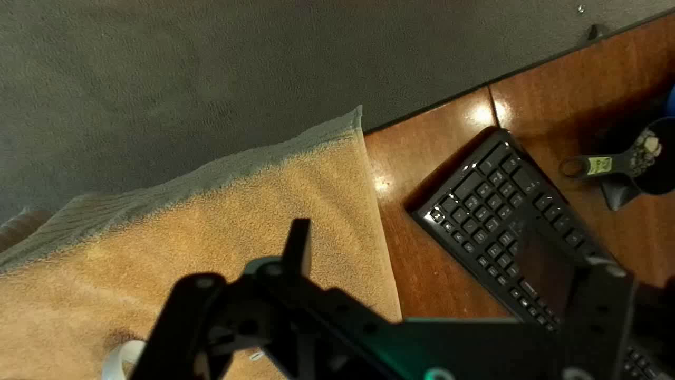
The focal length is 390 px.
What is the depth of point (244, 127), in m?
1.127
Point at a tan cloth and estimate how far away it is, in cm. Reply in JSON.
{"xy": [83, 297], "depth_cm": 41.3}
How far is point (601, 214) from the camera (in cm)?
47.0
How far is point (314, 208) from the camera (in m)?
0.418
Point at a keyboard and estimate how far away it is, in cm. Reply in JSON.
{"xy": [498, 194], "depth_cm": 42.6}
